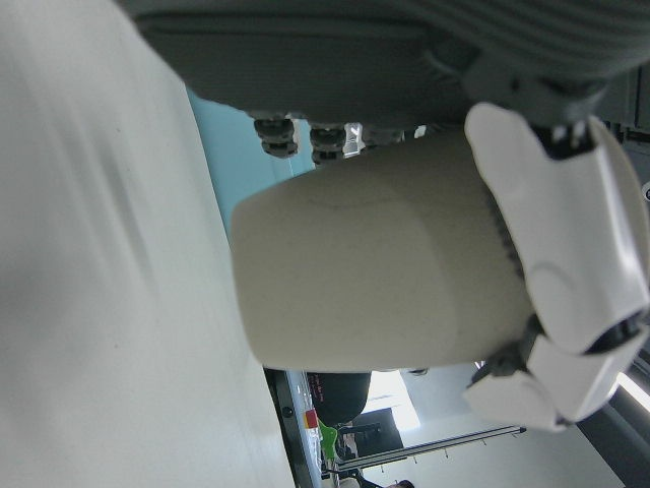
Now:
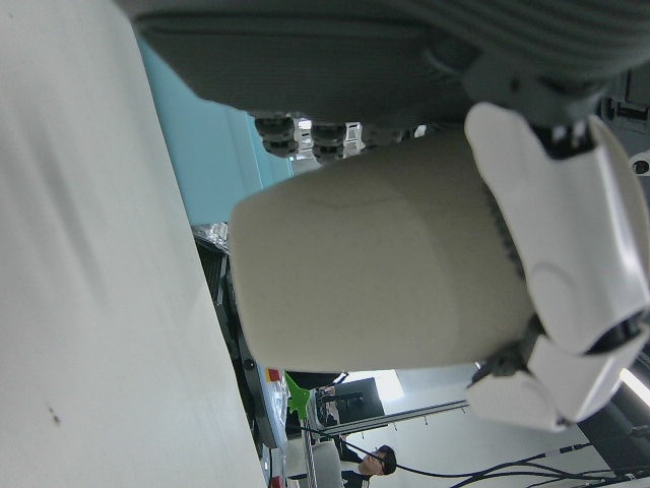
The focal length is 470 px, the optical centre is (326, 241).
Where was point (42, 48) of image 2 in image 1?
[138, 152]
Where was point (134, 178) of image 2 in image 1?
[201, 252]
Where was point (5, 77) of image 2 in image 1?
[119, 189]
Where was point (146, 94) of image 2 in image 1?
[204, 166]
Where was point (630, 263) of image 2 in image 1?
on the gripper
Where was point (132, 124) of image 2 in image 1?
[197, 200]
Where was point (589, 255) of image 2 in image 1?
moved
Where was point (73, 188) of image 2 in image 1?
[165, 276]
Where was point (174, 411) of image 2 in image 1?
[241, 473]
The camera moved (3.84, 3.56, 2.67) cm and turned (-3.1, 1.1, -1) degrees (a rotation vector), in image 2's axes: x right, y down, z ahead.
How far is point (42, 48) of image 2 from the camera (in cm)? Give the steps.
Match in image 1: (138, 152)
Lens distortion: small
Corrected for the turn = (138, 152) rotated by (3.1, -1.1, 1) degrees = (127, 121)
Shift in x = 127 - 42 = 85 px
Pixels from centre = 127 - 326 = -199 px
Depth = (focal length * move right - pixels from centre * move ahead) / shift = (470 * 3.84 - (-199) * 2.67) / 85 = (1804.8 - (-531.33)) / 85 = 2336.13 / 85 = 27.5 cm
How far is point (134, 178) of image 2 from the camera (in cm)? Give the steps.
Match in image 1: (201, 252)
Lens distortion: small
Corrected for the turn = (201, 252) rotated by (3.1, -1.1, 1) degrees = (191, 224)
Shift in x = 191 - 134 = 57 px
Pixels from centre = 191 - 326 = -135 px
Depth = (focal length * move right - pixels from centre * move ahead) / shift = (470 * 3.84 - (-135) * 2.67) / 57 = (1804.8 - (-360.45)) / 57 = 2165.25 / 57 = 38.0 cm
